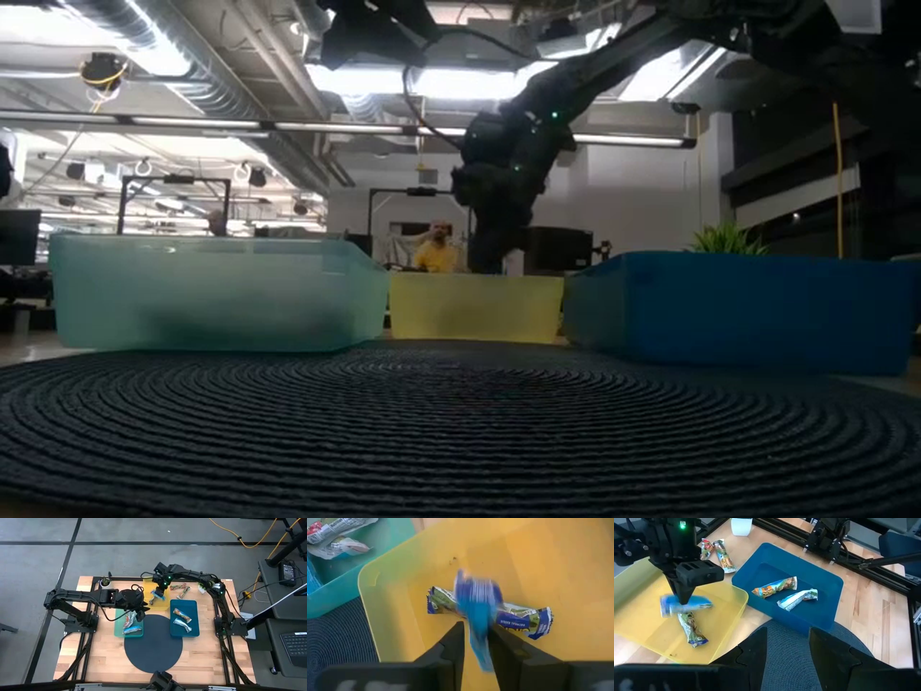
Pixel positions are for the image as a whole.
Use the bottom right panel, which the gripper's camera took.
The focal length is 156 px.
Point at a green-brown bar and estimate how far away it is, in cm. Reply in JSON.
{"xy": [691, 629], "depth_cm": 32.3}
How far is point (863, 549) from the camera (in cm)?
65.0
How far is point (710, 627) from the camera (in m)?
0.361
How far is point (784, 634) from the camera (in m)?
0.388
